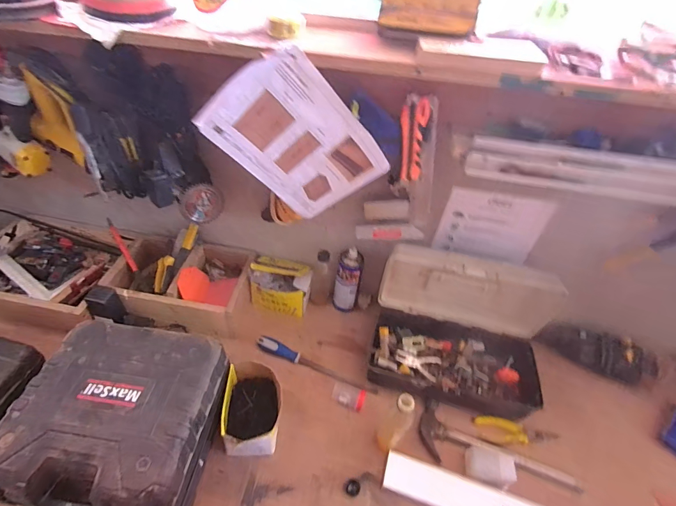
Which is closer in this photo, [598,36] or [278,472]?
[598,36]

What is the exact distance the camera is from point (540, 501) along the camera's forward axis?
0.73 m

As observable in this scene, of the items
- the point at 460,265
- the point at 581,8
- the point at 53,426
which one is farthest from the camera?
the point at 460,265

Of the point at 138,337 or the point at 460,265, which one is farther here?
the point at 460,265

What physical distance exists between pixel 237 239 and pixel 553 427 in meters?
0.92

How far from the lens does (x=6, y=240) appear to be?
1015 mm

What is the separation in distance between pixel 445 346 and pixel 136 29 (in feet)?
3.06

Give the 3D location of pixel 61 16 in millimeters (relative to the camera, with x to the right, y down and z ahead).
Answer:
(-459, -391, 576)

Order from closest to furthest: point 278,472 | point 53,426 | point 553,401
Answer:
point 53,426 → point 278,472 → point 553,401

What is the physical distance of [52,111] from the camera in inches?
30.22

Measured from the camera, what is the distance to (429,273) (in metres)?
0.91

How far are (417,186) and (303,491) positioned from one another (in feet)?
2.12

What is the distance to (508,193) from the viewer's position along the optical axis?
2.630 feet

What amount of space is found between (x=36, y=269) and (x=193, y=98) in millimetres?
711

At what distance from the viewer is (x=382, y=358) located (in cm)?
88.1

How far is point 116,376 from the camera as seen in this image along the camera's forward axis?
63.6 cm

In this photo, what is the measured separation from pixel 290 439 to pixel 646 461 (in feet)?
2.49

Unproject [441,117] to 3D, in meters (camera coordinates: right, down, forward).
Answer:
(0.191, -0.256, 0.717)

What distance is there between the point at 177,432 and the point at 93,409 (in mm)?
160

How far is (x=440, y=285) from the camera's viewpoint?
936mm

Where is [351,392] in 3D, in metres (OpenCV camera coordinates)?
(0.028, 0.320, 0.827)

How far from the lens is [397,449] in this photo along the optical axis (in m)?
0.77
